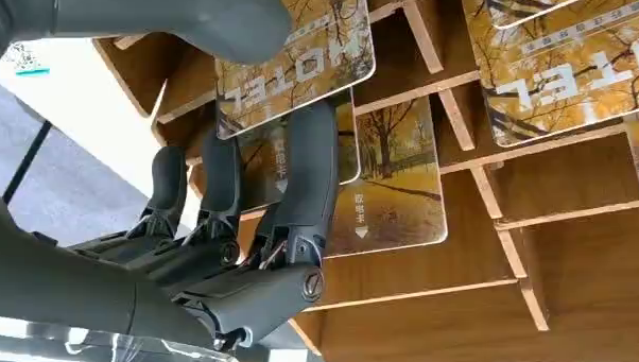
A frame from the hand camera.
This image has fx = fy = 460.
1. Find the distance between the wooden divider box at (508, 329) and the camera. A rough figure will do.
186 mm.
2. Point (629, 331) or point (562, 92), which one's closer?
Point (562, 92).
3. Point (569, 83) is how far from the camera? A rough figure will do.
106 mm.
